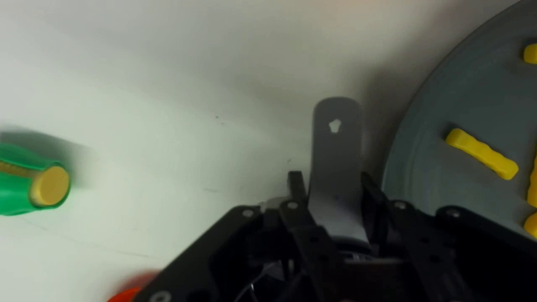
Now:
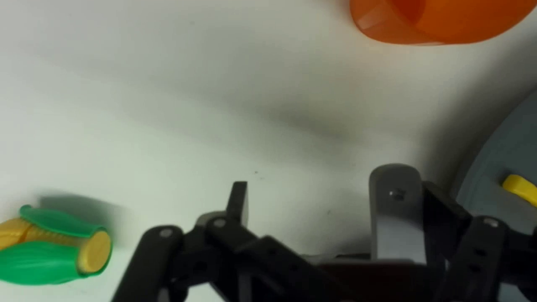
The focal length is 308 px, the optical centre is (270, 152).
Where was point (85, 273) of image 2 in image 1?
[40, 206]
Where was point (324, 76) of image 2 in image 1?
[289, 19]
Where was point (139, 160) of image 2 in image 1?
[99, 98]
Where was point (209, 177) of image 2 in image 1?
[169, 120]
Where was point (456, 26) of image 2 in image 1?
out of view
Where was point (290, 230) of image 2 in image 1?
[250, 177]
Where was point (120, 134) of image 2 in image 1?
[79, 70]
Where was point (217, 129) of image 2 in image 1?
[178, 70]
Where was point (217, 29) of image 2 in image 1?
out of view
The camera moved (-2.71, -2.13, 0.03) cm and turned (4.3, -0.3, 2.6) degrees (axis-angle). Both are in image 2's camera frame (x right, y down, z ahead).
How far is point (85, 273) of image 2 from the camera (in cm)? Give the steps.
In image 1: (40, 206)
Lens distortion: small
Corrected for the turn = (40, 206) rotated by (-4.3, 0.3, -2.6) degrees = (42, 240)
Shift in x = 42 - 85 = -43 px
Pixels from centre = 42 - 270 = -228 px
Depth = (focal length · move right - pixels from centre · move ahead) / shift = (308 · (-2.71) - (-228) · 0.03) / (-43) = (-834.68 - (-6.84)) / (-43) = -827.84 / (-43) = 19.3 cm
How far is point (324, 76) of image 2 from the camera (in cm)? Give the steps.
In image 1: (289, 19)
Lens distortion: small
Corrected for the turn = (289, 19) rotated by (-4.3, 0.3, -2.6) degrees = (285, 45)
Shift in x = 285 - 324 = -39 px
Pixels from centre = 285 - 270 = 15 px
Depth = (focal length · move right - pixels from centre · move ahead) / shift = (308 · (-2.71) - 15 · 0.03) / (-39) = (-834.68 - 0.45) / (-39) = -835.13 / (-39) = 21.4 cm
